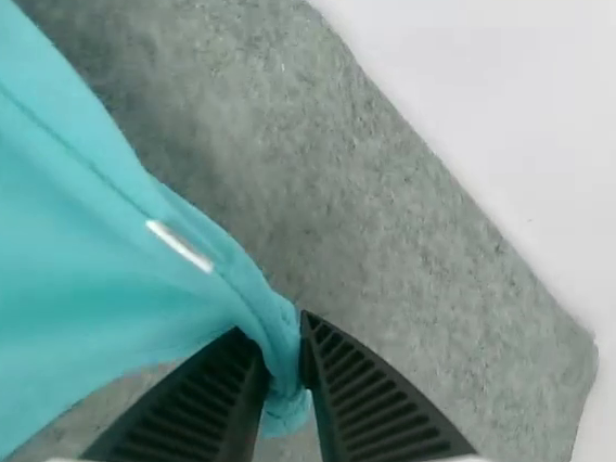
How far away does the spot at pixel (478, 205) sit from the point where this was shot? -> 39.0 centimeters.
Need depth of the spot at pixel (228, 137) from the camera. -> 26.4 centimeters.
Estimate depth: the spot at pixel (336, 313). -> 30.0 centimeters.
